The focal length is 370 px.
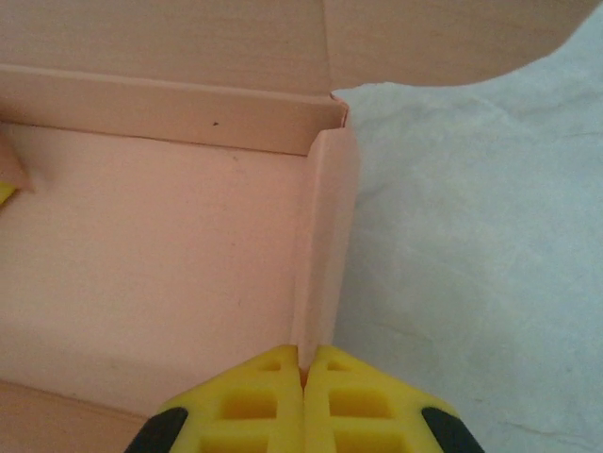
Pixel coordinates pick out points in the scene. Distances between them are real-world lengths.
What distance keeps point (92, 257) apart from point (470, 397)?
14.2 centimetres

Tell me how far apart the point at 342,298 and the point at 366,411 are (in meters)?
0.071

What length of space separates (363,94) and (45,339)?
15.2cm

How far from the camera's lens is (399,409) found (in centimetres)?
6.3

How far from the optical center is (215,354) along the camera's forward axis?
0.416 ft

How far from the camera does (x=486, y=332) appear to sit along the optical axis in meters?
0.125

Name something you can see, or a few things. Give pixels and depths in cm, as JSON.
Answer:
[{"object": "box floor", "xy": [161, 256], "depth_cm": 13.1}]

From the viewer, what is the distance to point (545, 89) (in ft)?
0.418

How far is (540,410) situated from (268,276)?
9.7cm

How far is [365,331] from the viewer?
13.9 centimetres

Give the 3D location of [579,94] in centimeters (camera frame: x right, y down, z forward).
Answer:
(9.5, -4.5, 12.4)

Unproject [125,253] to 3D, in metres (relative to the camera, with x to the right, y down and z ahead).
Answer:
(-0.062, 0.009, 0.133)

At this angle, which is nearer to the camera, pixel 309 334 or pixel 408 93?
pixel 309 334

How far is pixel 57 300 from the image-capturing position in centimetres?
13.4

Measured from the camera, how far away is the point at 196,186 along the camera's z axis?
0.133m

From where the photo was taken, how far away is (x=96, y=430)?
0.122m

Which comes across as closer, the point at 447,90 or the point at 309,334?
the point at 309,334
